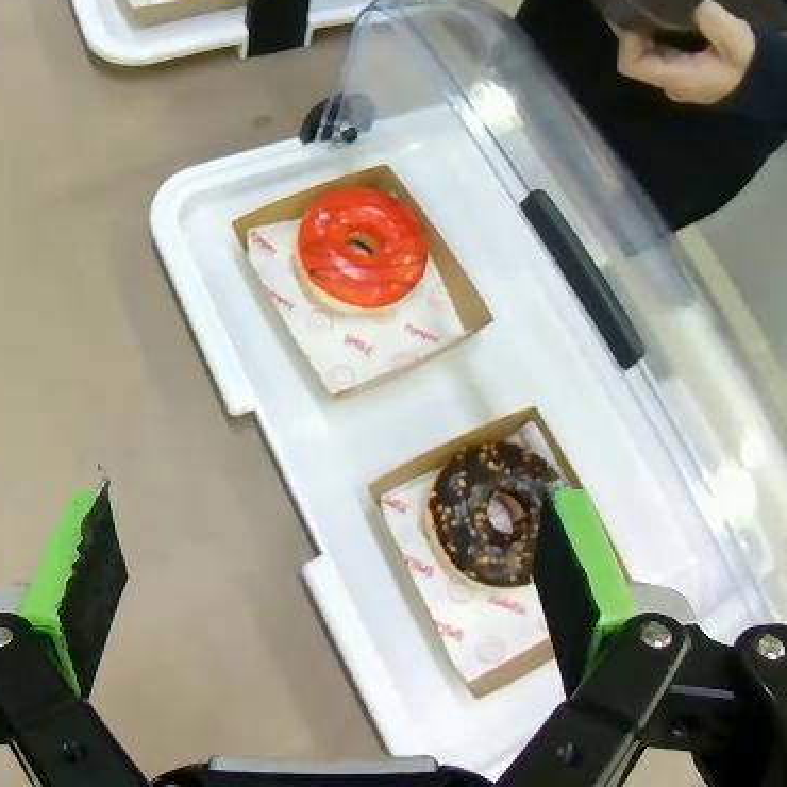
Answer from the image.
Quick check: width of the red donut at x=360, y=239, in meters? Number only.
0.087

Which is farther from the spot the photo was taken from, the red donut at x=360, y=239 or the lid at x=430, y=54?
red donut

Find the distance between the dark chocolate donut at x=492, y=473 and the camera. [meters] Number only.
0.452

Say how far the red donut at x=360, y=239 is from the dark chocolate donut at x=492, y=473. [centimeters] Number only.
18.5

